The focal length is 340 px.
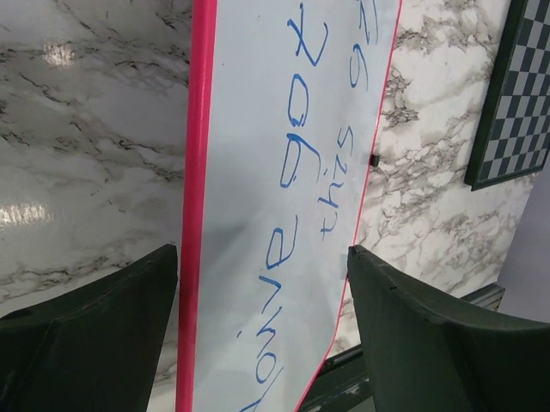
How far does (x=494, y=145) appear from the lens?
56.7cm

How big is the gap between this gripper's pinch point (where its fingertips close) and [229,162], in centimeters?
4.3

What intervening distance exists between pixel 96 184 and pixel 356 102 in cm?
21.0

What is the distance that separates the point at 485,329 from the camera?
56 millimetres

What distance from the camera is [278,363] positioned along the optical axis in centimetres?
24.5

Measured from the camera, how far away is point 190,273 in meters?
0.129

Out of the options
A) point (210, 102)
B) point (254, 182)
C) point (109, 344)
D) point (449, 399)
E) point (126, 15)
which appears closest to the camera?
point (449, 399)

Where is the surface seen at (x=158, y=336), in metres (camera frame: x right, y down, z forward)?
(-0.044, 0.047, 0.124)

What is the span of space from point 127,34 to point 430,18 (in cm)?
35.1

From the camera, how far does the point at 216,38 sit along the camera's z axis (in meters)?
0.111

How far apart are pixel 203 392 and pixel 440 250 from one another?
0.583 meters

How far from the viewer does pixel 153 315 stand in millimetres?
119

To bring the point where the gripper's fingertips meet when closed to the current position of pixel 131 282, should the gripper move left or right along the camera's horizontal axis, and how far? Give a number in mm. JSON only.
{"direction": "left", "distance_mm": 37}

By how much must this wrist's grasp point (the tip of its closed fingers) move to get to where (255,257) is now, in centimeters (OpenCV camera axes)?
(-0.5, 0.6, 2.3)

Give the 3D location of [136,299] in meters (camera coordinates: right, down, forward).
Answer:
(-0.044, 0.028, 0.105)

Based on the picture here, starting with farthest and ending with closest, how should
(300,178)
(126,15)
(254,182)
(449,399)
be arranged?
(126,15), (300,178), (254,182), (449,399)

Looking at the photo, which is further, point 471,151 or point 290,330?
point 471,151

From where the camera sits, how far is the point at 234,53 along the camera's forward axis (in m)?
0.120

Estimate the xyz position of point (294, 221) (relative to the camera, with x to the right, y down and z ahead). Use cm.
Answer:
(1.0, 0.7, 20.7)

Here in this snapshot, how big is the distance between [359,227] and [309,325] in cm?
19.5

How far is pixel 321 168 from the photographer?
230mm

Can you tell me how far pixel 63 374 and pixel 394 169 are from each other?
1.473 feet

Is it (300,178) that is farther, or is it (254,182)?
(300,178)

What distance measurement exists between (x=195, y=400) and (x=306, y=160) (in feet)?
0.452

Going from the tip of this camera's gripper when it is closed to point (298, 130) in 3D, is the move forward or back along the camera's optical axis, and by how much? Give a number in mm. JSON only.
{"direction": "forward", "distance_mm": 32}

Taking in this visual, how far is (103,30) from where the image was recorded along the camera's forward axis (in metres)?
0.222

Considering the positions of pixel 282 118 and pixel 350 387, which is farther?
pixel 350 387
